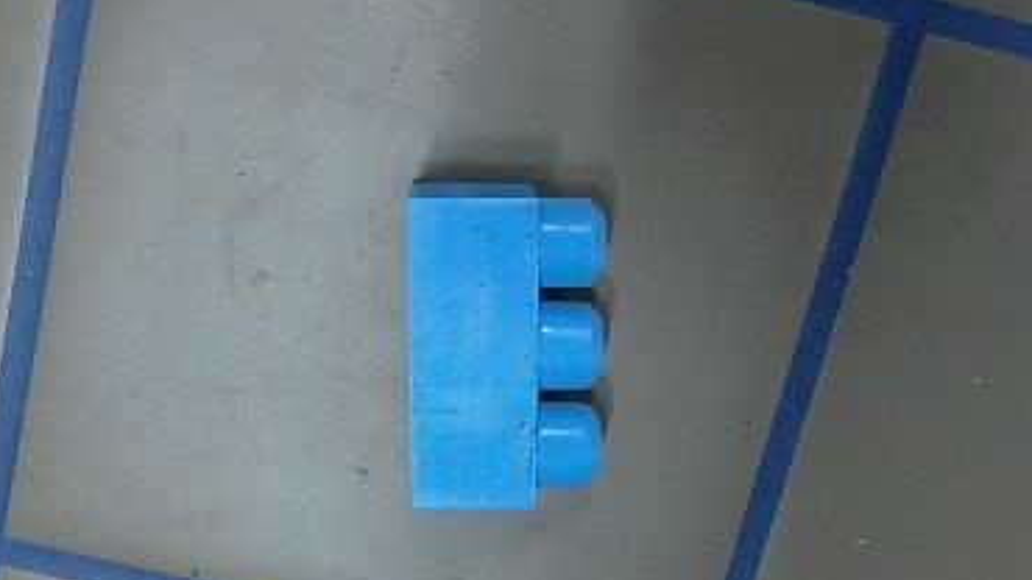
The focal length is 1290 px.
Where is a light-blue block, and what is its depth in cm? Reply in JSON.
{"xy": [495, 246], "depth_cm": 36.5}
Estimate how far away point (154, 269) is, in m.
0.40
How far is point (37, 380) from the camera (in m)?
0.40
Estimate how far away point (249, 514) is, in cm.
41.6
